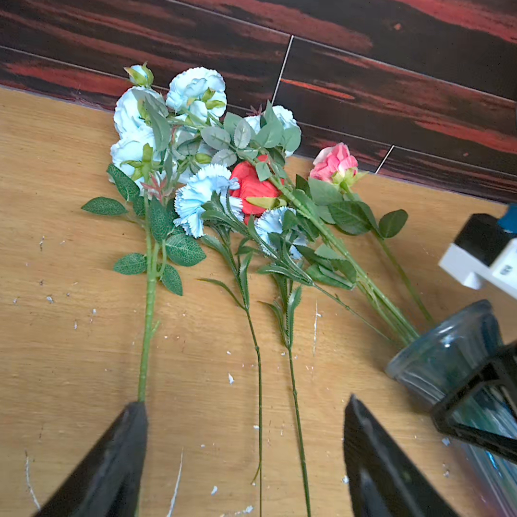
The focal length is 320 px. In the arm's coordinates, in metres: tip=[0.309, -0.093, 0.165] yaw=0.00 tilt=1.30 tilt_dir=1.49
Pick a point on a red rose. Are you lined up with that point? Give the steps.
Red rose: at (253, 187)
Where the gripper would land if it went straight down: (173, 514)
Error right in the picture ≈ 0.040 m
Error up in the picture ≈ 0.232 m
Picture right, in the arm's axes = (cos(yaw), sin(yaw)) = (cos(0.00), sin(0.00)) = (1.000, 0.000)
Picture up, in the arm's axes = (-sin(yaw), cos(yaw)) = (0.000, 1.000)
Move = error right × picture right + error up × picture up = 0.040 × (1.000, 0.000) + 0.232 × (0.000, 1.000) = (0.040, 0.232) m
New position = tip + move = (0.309, -0.093) + (0.040, 0.232) = (0.349, 0.139) m
Length of the move = √(0.040² + 0.232²) = 0.235 m
Lined up (within 0.02 m)? 0.235 ≥ 0.02, so no
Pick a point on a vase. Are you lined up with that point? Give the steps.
Vase: at (452, 350)
Where the gripper would land if it went straight down: (173, 514)
Error right in the picture ≈ 0.194 m
Error up in the picture ≈ 0.089 m
Picture right, in the arm's axes = (cos(yaw), sin(yaw)) = (cos(0.00), sin(0.00)) = (1.000, 0.000)
Picture up, in the arm's axes = (-sin(yaw), cos(yaw)) = (0.000, 1.000)
Move = error right × picture right + error up × picture up = 0.194 × (1.000, 0.000) + 0.089 × (0.000, 1.000) = (0.194, 0.089) m
New position = tip + move = (0.309, -0.093) + (0.194, 0.089) = (0.503, -0.004) m
Length of the move = √(0.194² + 0.089²) = 0.213 m
Lined up (within 0.02 m)? 0.213 ≥ 0.02, so no
